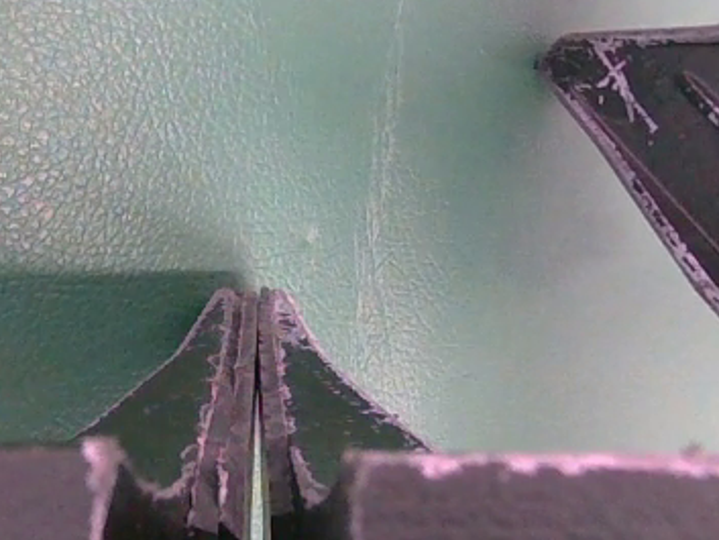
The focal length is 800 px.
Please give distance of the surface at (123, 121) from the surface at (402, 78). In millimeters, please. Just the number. 69
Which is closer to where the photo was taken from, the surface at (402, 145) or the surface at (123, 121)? surface at (123, 121)
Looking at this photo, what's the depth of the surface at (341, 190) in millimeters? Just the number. 163
